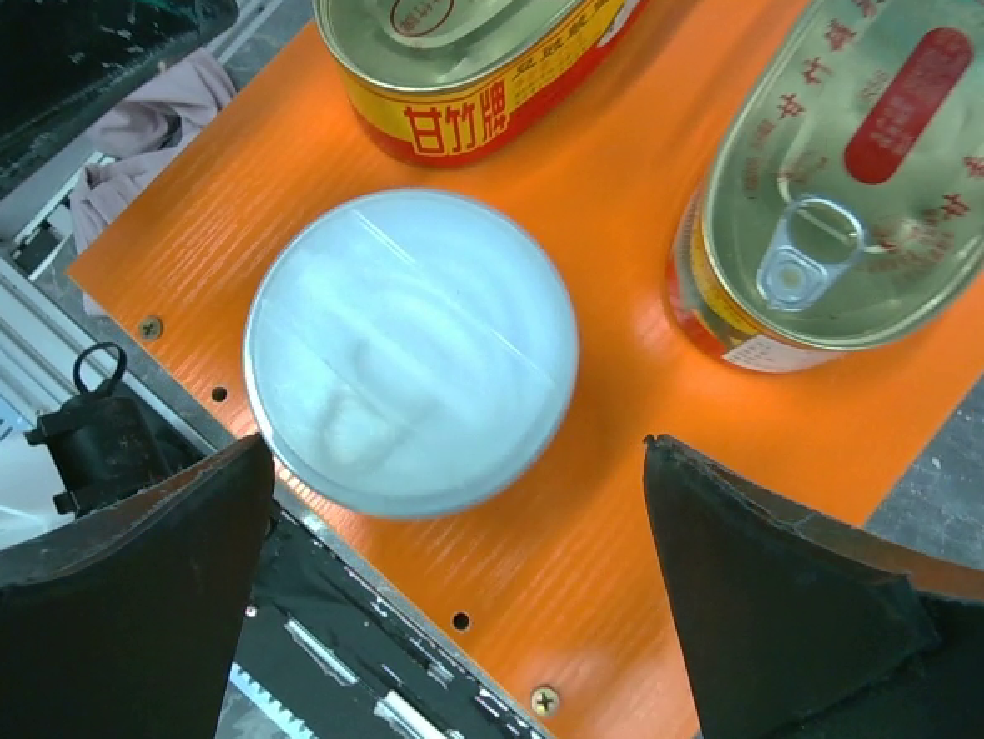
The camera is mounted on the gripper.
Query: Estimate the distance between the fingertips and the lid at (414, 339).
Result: I estimate 3.4 cm.
